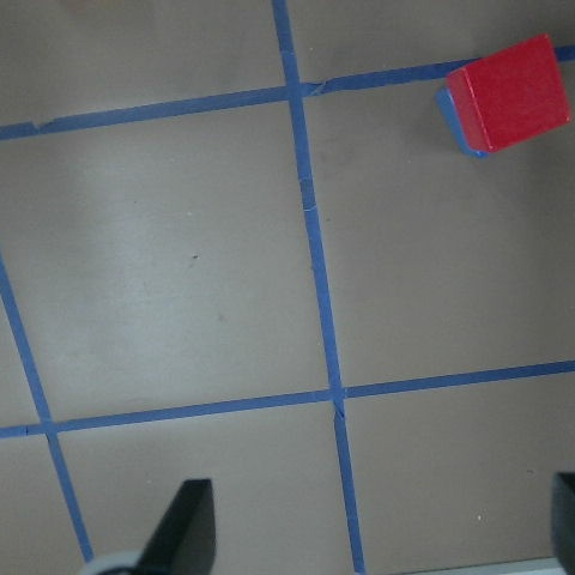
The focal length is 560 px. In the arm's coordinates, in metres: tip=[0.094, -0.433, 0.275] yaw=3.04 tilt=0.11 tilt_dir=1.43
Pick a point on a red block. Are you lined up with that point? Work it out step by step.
Red block: pixel (509, 98)
Going straight down, the gripper lands at: (354, 283)
Error right in the image ≈ 0.087 m
Error up in the image ≈ 0.124 m
Image right, in the arm's axes = (cos(yaw), sin(yaw)) = (cos(3.04), sin(3.04)) = (-0.995, 0.101)
Image up, in the arm's axes = (-sin(yaw), cos(yaw)) = (-0.101, -0.995)
Move = error right × image right + error up × image up = 0.087 × (-0.995, 0.101) + 0.124 × (-0.101, -0.995) = (-0.099, -0.115) m
Target = tip + move = (0.094, -0.433) + (-0.099, -0.115) = (-0.005, -0.548) m
Length of the move = √((-0.099)² + (-0.115)²) = 0.152 m
Lined up (within 0.02 m)? 0.152 ≥ 0.02, so no
